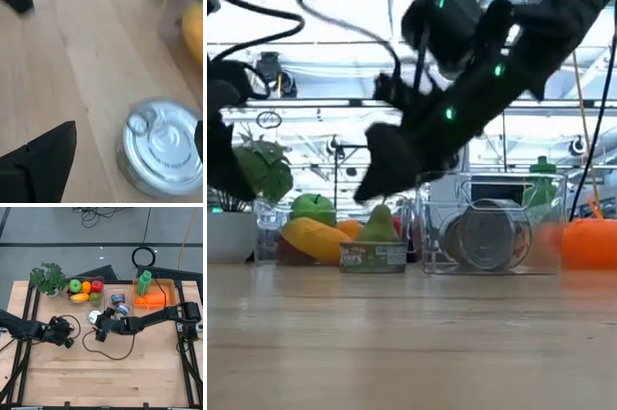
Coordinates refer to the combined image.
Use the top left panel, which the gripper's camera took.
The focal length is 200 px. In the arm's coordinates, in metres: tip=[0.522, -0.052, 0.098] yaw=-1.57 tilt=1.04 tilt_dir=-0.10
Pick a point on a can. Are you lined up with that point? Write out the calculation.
Can: pixel (167, 147)
Where the gripper would land if lowered vertically: (108, 176)
Offset right in the picture ~ 0.049 m
Offset up in the picture ~ 0.018 m
Picture right, in the arm's axes = (cos(yaw), sin(yaw)) = (cos(-1.57), sin(-1.57)) = (0.001, -1.000)
Picture up, in the arm's axes = (-sin(yaw), cos(yaw)) = (1.000, 0.001)
Move = offset right * picture right + offset up * picture up = 0.049 * (0.001, -1.000) + 0.018 * (1.000, 0.001) = (0.018, -0.049) m
Goal = tip + move = (0.522, -0.052) + (0.018, -0.049) = (0.540, -0.101) m
Length of the move = sqrt(0.018**2 + (-0.049)**2) = 0.052 m
Lined up (within 0.02 m)? 0.052 >= 0.02, so no
